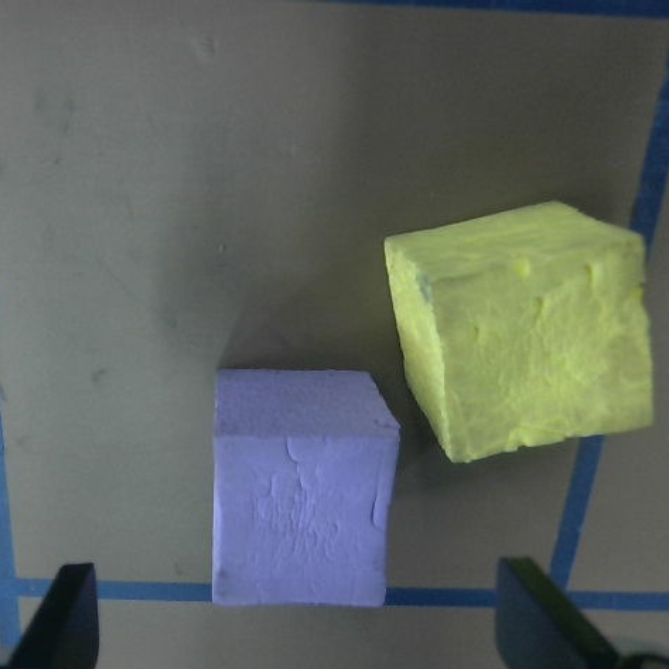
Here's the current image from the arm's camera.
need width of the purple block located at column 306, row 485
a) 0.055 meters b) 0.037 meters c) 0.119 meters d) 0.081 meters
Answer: a
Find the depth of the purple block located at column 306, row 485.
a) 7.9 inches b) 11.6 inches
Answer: a
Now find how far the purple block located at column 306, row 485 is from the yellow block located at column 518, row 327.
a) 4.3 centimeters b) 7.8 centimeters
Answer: b
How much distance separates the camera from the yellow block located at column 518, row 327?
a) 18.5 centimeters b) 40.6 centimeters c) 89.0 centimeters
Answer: a
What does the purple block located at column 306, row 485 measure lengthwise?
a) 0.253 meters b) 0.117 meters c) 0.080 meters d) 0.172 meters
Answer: c
